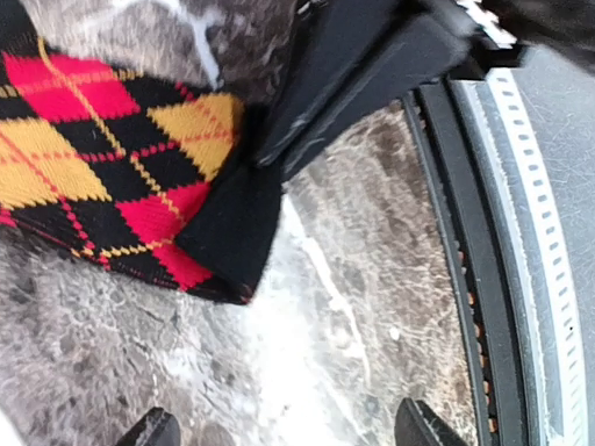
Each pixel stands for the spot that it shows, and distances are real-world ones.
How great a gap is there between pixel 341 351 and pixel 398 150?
0.098 metres

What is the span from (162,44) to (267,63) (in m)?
0.047

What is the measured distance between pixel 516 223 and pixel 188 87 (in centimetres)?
19.6

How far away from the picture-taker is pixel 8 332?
4.08 inches

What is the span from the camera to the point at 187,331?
131mm

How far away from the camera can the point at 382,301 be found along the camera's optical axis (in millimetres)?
167

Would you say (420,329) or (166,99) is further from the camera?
(420,329)

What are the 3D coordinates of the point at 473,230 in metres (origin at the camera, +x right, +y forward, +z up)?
(0.095, 0.201, -0.004)

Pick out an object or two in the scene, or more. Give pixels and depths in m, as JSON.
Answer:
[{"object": "argyle sock", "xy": [92, 155], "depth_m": 0.119}, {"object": "cuff", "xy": [231, 213], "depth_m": 0.132}]

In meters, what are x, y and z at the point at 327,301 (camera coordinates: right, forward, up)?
(0.012, 0.156, -0.031)

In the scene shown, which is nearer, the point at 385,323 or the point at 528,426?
the point at 385,323

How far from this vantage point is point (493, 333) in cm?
19.5

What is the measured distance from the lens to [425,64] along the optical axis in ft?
0.389

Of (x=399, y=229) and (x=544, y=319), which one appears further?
(x=544, y=319)

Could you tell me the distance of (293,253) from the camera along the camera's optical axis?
0.504 feet

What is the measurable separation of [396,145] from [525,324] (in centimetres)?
13.3

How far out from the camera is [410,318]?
0.565 ft

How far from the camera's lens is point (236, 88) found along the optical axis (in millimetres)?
157
